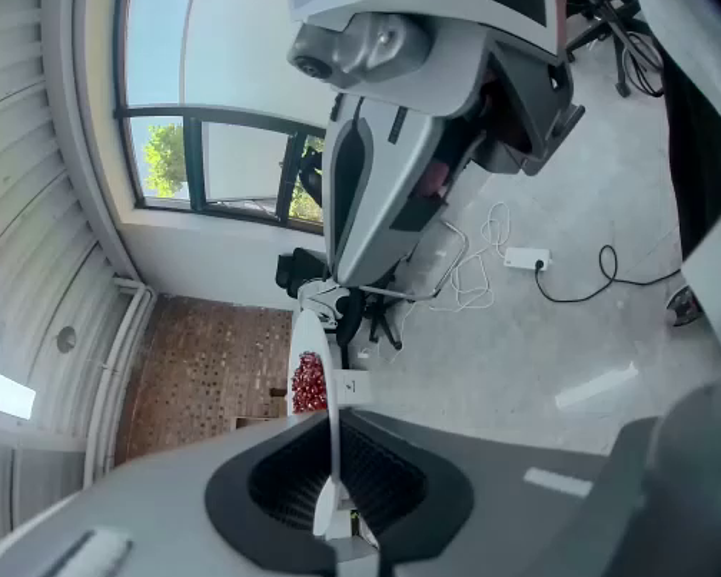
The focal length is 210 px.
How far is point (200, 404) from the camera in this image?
1.62 meters

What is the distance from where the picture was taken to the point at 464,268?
4.344 feet

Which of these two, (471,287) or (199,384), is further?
(199,384)

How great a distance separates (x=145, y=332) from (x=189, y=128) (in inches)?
84.20

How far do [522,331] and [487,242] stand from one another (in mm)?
548

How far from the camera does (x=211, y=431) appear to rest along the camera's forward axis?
1.52 metres

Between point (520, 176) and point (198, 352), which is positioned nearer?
point (520, 176)

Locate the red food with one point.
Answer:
(309, 384)

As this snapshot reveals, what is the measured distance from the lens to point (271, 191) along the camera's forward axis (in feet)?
5.79

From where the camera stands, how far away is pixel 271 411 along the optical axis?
188.4 cm

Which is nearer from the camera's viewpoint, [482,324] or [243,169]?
[482,324]

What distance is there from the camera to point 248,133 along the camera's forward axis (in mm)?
1361

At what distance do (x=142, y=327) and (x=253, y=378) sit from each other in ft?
4.74

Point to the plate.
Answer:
(334, 441)

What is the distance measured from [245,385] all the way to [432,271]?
2.09 metres

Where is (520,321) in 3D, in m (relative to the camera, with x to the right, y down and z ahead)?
(0.763, 0.141, 0.924)

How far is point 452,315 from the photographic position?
1.33 meters

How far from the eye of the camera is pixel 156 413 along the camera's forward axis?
1.36 m

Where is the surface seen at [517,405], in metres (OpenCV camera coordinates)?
(0.735, 0.515, 0.815)
